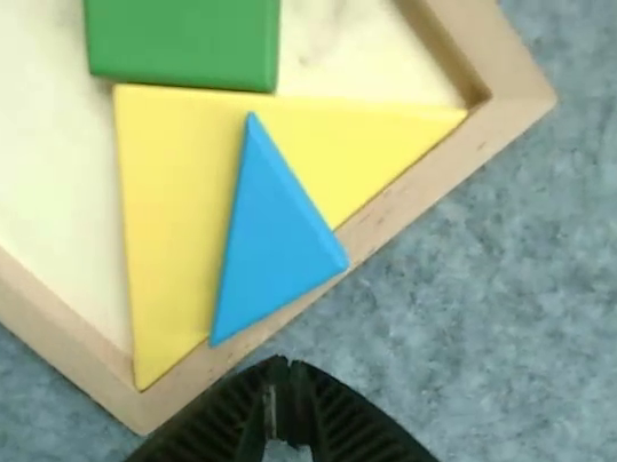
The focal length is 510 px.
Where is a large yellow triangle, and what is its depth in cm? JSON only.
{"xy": [179, 136], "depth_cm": 10.1}
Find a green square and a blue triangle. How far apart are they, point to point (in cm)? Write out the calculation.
Green square: at (174, 42), depth ~ 9.4 cm
Blue triangle: at (283, 251), depth ~ 10.3 cm
Difference across the image ~ 4.2 cm
Depth difference = 10.3 - 9.4 = 0.9 cm
Total distance = sqrt(difference across the image**2 + depth difference**2) = sqrt(4.2**2 + 0.9**2) = 4.3 cm
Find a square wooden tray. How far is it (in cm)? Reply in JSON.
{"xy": [509, 92], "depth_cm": 10.0}
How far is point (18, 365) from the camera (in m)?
0.128
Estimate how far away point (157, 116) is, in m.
0.099
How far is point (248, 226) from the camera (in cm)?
10.2
